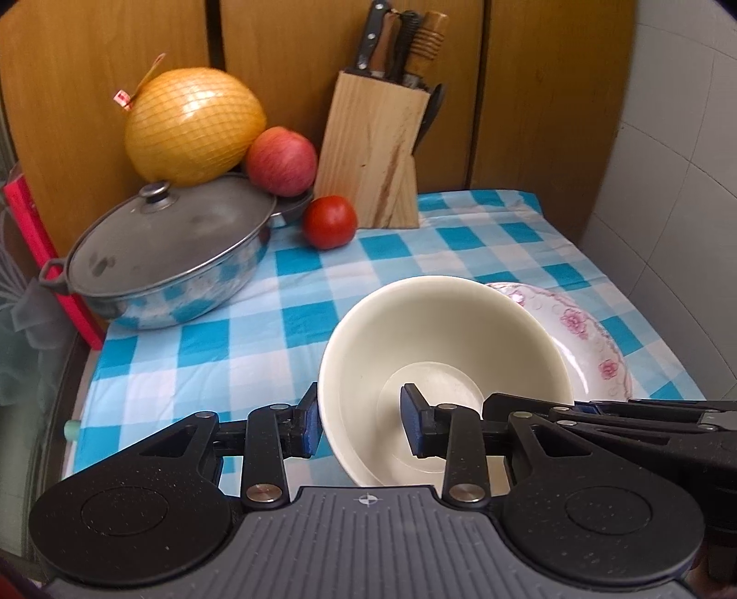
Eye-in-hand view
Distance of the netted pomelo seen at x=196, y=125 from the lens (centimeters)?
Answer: Roughly 27.1 centimeters
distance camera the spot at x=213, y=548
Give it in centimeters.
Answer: Roughly 4.3 centimeters
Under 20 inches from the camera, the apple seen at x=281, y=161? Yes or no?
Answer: Yes
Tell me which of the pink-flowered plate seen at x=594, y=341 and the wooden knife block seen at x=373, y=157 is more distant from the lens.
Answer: The wooden knife block
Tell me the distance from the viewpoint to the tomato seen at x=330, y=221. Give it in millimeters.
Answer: Roughly 392 millimeters
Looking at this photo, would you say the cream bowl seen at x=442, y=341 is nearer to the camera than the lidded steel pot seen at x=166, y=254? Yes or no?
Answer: Yes
